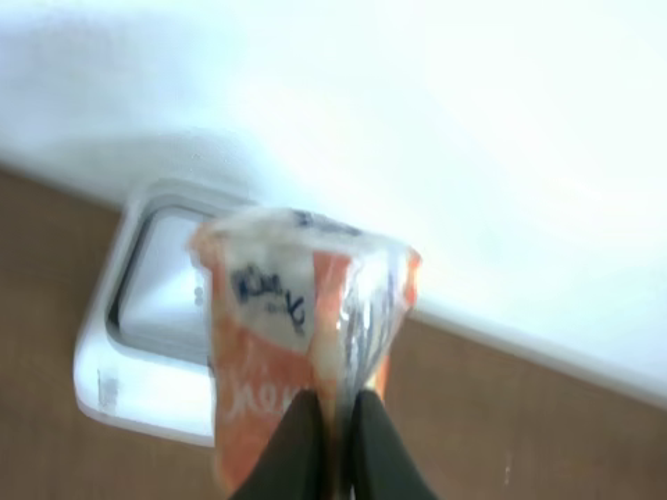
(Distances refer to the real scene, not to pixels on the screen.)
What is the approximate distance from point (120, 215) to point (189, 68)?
137 mm

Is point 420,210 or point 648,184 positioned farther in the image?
point 420,210

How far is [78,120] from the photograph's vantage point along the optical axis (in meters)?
0.298

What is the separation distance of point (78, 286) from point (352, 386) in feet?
0.891

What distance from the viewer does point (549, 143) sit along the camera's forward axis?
0.774 ft

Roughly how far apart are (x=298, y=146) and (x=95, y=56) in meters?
0.125

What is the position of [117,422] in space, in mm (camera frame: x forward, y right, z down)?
(262, -126, 101)

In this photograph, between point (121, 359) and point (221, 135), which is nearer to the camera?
point (121, 359)

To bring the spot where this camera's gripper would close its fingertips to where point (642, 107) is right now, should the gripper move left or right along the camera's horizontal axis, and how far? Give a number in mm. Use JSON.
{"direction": "right", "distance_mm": 146}

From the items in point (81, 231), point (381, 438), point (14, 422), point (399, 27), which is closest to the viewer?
point (381, 438)

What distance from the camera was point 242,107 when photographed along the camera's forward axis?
0.857 feet

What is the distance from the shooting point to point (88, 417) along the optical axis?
25.9 centimetres

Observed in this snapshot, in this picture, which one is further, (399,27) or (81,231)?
(81,231)

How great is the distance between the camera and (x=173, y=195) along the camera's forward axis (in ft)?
0.827

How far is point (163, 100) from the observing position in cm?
26.9

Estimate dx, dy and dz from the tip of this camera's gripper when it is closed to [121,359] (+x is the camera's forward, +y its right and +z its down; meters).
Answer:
(0.132, -0.107, 0.021)

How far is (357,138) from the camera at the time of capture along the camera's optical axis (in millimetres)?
261

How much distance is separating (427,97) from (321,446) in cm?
19.6

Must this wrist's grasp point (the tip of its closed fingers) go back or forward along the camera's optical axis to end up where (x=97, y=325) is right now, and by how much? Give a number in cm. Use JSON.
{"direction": "forward", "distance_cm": 13.2}

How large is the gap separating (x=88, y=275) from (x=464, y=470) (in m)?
0.285

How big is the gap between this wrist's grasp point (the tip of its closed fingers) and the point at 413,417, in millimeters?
239

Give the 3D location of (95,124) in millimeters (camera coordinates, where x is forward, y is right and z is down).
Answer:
(298, -159, -84)

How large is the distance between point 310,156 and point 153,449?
197mm

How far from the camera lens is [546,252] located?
0.303 meters

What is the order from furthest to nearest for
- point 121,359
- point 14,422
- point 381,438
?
point 14,422, point 121,359, point 381,438

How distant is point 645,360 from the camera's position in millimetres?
383

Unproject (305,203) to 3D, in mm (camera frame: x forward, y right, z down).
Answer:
(317, -20, -33)
